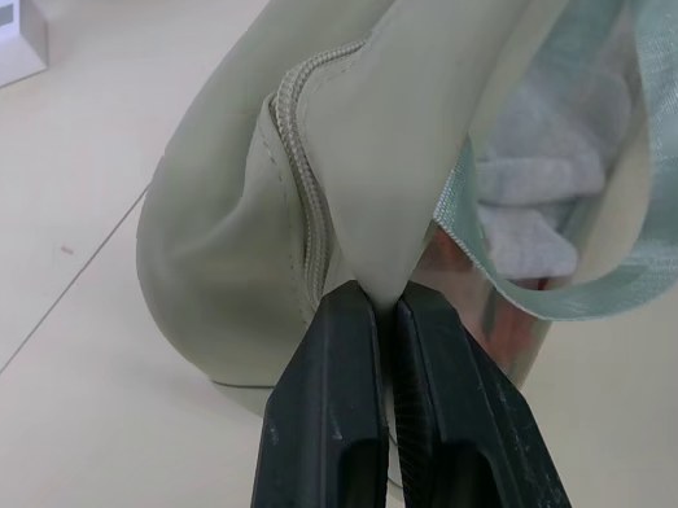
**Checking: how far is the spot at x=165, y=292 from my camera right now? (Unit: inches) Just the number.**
5

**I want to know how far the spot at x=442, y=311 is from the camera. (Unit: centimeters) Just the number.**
8

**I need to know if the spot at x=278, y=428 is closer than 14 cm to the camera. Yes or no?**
Yes.

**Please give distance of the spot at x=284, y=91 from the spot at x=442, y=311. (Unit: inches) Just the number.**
2

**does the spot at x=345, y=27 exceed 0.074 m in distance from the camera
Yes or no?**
Yes.

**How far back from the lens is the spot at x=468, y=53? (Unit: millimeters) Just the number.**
93

